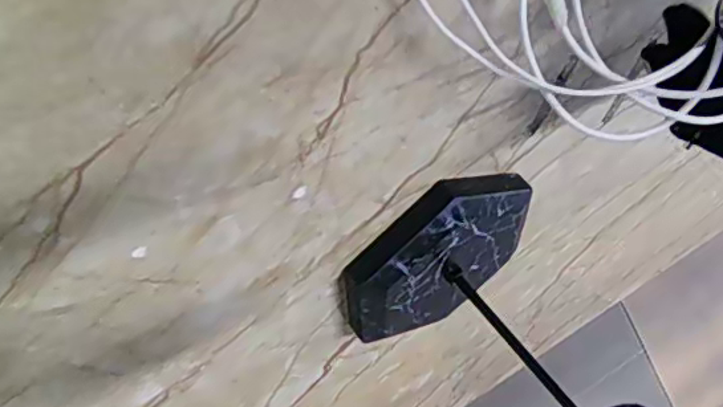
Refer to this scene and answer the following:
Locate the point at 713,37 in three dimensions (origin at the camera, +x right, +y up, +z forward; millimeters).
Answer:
(111, 52, 216)

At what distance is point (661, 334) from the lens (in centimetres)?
64.4

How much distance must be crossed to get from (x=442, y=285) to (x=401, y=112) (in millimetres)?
106

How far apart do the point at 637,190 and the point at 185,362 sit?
11.30 inches

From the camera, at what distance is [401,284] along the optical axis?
288 mm

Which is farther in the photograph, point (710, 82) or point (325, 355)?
point (325, 355)

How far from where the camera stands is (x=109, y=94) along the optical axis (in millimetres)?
172

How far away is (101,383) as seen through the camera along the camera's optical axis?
25.0 cm

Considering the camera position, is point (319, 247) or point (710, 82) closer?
point (710, 82)

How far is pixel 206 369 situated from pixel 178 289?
0.057m

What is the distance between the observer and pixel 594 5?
10.02 inches

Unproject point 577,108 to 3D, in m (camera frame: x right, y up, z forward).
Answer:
(0.093, 0.041, 0.304)

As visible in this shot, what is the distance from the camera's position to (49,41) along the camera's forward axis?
15.6 centimetres

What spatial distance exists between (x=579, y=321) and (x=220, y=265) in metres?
0.405

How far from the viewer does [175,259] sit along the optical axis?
225mm

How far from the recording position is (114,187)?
19.2 centimetres

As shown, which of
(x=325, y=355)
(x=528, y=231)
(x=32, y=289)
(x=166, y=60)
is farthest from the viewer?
(x=528, y=231)

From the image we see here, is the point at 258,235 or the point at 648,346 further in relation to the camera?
the point at 648,346

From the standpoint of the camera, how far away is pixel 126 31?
163mm

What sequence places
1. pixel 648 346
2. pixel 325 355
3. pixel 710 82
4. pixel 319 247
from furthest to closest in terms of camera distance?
1. pixel 648 346
2. pixel 325 355
3. pixel 319 247
4. pixel 710 82

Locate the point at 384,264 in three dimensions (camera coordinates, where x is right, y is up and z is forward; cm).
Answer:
(1.0, -2.4, 27.9)

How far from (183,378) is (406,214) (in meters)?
0.103

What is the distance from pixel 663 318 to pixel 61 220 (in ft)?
1.964
